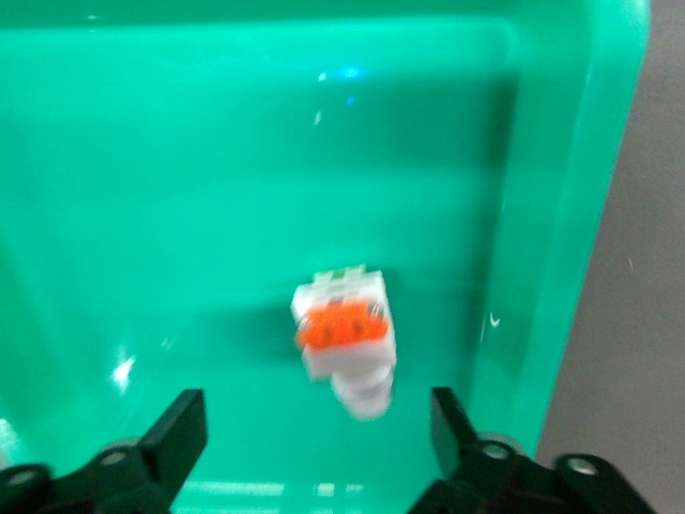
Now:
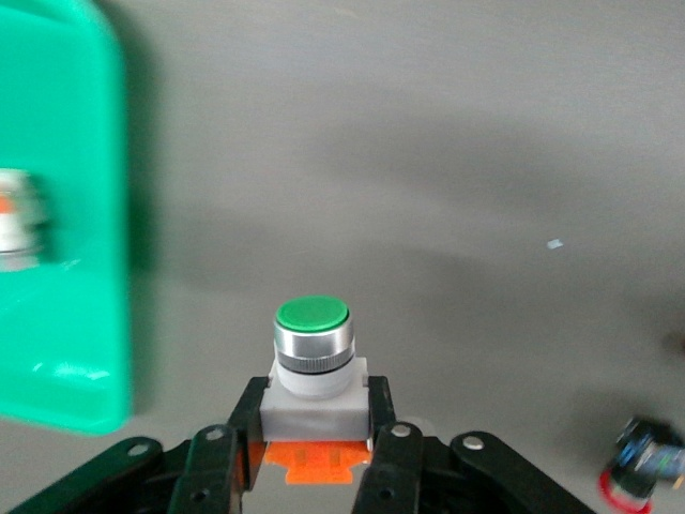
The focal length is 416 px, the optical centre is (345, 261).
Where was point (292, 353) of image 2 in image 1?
moved
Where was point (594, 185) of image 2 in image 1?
out of view
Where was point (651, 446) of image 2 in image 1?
out of view
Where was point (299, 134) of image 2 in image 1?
out of view
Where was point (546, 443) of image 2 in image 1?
out of view
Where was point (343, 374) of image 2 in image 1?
moved
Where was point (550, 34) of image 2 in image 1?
out of view
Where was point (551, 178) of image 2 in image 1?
out of view
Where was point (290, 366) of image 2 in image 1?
moved
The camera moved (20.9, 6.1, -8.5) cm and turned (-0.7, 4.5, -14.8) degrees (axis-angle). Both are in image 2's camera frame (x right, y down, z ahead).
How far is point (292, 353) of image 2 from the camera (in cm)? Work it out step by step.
Same point in image 1: it moved, so can't triangulate
Depth ≈ 13.2 cm
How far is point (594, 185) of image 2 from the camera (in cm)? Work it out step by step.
Same point in image 1: out of view, so can't triangulate
Depth ≈ 24.0 cm
